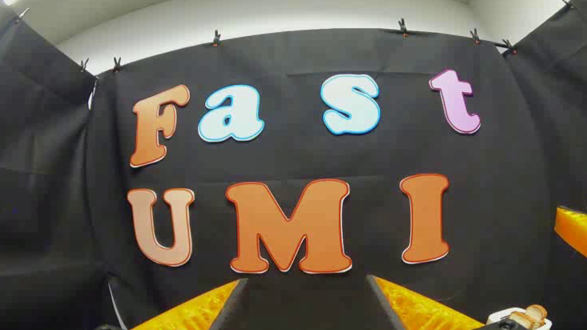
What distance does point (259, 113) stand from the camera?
0.835 metres

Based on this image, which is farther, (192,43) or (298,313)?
(192,43)

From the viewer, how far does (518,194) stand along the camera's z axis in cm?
53.0

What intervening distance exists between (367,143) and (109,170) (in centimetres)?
104.5

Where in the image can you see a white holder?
[520,319]

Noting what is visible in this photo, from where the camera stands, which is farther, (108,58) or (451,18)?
(451,18)

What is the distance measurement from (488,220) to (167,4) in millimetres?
1994

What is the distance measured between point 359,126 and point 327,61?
0.324 metres

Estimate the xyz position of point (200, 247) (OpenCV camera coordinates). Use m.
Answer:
(-0.306, 0.305, 0.758)

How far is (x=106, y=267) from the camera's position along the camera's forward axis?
808 millimetres

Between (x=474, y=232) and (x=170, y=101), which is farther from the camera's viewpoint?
(x=170, y=101)

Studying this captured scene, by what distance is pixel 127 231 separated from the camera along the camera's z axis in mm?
885

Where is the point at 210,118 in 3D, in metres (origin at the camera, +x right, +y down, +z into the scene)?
(-0.300, -0.192, 0.874)

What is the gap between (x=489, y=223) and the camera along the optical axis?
54.7cm

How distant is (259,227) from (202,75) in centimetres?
72.5

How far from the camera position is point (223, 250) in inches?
29.03

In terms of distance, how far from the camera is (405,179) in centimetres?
67.1

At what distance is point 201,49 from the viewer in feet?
3.304
